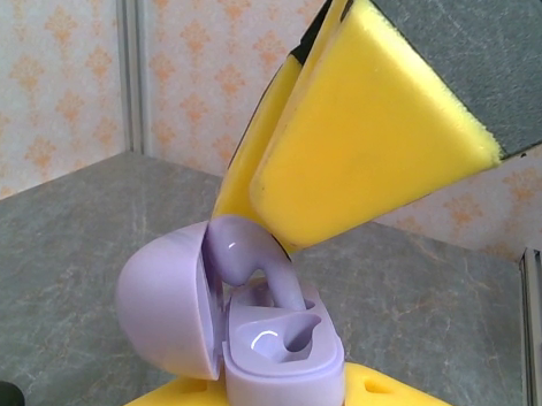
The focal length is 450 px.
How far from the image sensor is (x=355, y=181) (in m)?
0.075

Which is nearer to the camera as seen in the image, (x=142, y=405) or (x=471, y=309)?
(x=142, y=405)

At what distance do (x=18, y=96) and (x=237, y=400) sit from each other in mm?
738

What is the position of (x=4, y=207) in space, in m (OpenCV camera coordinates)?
(-0.375, 0.007, 0.639)

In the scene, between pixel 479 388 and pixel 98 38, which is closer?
pixel 479 388

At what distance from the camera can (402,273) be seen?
0.581 meters

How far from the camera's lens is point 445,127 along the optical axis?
0.227 feet

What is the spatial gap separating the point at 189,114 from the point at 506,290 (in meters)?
0.607

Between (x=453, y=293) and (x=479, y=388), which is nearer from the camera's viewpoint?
(x=479, y=388)

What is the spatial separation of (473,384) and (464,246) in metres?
0.337

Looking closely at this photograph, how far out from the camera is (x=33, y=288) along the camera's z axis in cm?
48.9

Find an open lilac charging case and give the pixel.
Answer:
(281, 396)

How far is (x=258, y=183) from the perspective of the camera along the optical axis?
7.9 cm

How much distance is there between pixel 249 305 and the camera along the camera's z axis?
0.088m

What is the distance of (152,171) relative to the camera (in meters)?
0.797

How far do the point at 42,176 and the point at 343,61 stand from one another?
0.781 metres

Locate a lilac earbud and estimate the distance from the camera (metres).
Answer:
(252, 263), 0.091 metres

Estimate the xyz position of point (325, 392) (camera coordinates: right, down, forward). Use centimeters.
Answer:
(0.8, 2.8, 6.6)

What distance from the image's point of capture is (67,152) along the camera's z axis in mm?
785
